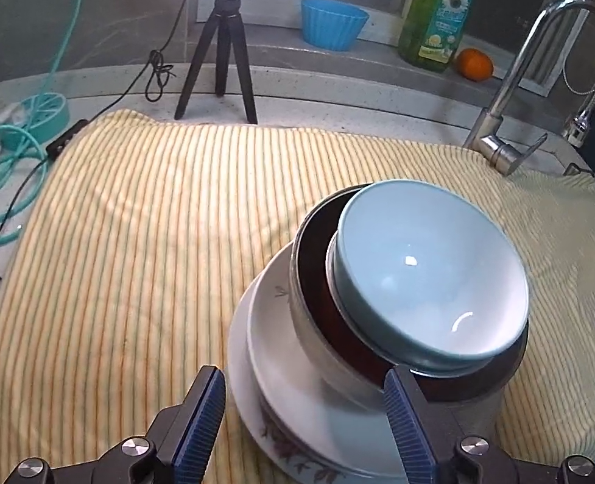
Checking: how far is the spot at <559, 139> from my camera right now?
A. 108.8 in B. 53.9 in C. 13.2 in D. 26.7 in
D. 26.7 in
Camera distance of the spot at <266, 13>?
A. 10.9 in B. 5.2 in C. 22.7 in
C. 22.7 in
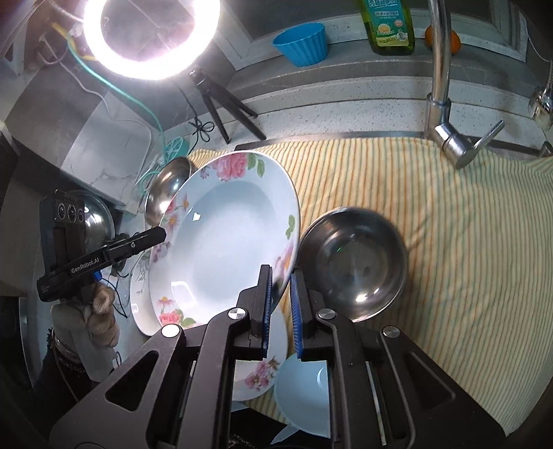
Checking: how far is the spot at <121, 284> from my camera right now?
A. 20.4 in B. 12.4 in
A. 20.4 in
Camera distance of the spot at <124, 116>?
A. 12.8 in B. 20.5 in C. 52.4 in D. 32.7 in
B. 20.5 in
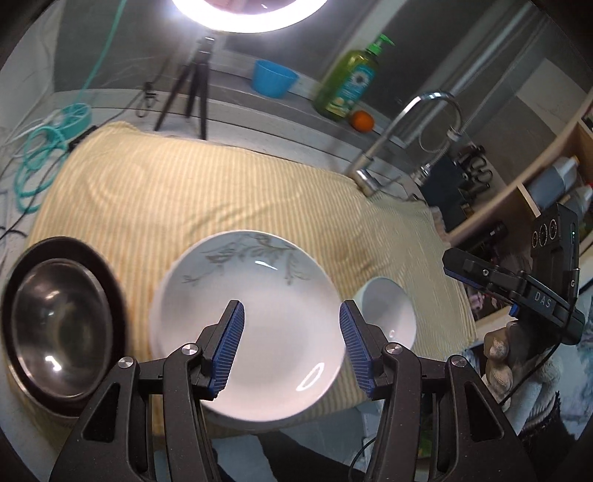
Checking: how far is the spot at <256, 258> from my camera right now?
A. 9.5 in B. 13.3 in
A. 9.5 in
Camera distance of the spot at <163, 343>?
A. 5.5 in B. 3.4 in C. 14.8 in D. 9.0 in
A. 5.5 in
